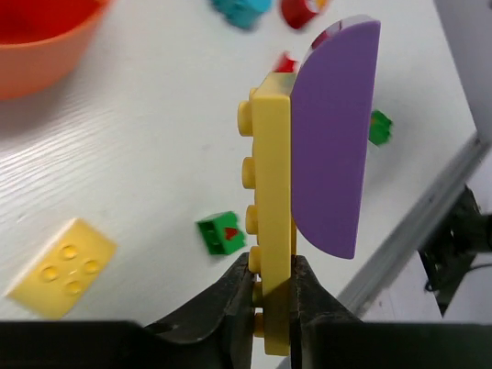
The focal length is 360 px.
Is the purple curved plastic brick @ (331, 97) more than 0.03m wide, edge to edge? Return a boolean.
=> False
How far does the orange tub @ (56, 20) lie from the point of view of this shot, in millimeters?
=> 196mm.
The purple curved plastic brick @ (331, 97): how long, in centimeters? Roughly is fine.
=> 6cm.
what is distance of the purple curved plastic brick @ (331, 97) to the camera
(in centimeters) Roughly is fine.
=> 9cm.
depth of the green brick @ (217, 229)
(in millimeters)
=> 283mm.
